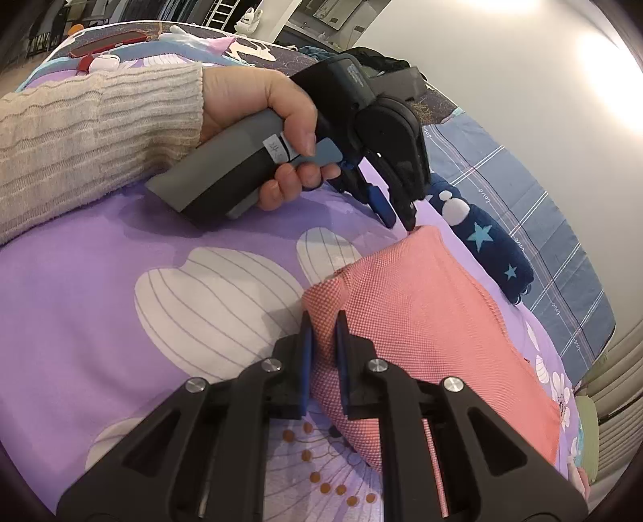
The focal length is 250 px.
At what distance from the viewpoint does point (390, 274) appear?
0.166 m

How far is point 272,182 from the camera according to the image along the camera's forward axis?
129 mm

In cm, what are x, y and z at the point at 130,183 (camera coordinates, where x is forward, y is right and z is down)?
(10.9, -11.5, -4.2)

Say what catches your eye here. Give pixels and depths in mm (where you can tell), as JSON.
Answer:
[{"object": "cream knit sleeve", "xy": [88, 133]}, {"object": "salmon-pink garment", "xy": [434, 321], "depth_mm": 165}]

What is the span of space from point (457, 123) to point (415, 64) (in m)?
0.592

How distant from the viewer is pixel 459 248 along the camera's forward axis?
35.0 cm

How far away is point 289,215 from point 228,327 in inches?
3.73

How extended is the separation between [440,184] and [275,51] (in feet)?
2.235

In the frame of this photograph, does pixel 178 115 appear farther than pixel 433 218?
No

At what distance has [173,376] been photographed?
0.237ft

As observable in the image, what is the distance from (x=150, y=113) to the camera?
0.086m

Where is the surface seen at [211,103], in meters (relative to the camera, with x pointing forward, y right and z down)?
(0.105, -0.060, -0.082)

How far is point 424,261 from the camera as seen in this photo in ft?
0.688

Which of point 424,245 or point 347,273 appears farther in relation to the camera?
point 424,245

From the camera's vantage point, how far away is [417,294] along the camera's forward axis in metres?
0.172

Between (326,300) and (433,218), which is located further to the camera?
(433,218)

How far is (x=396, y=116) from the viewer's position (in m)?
0.121

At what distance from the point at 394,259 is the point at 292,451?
0.145 meters
